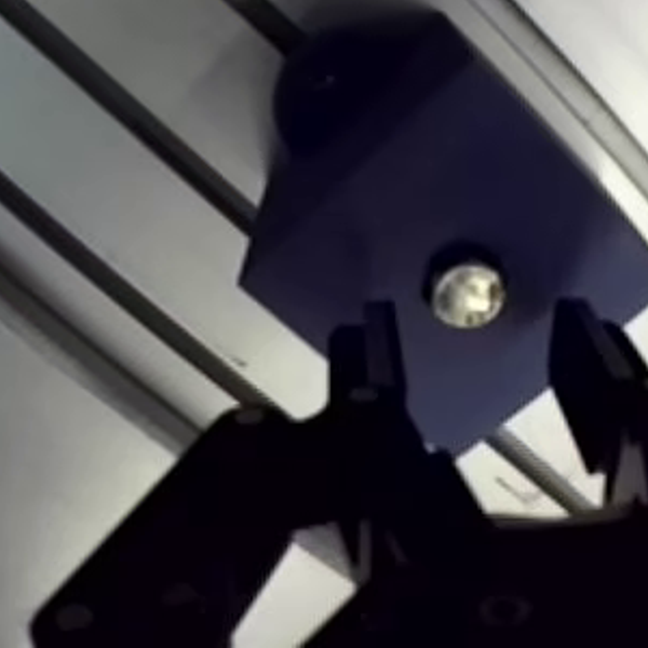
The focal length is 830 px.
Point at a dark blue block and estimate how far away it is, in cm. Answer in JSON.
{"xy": [370, 182], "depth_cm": 17.8}
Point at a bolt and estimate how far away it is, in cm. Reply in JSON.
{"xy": [467, 294], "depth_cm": 18.4}
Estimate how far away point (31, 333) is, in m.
0.270
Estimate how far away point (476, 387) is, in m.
0.195
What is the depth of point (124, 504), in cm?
29.9
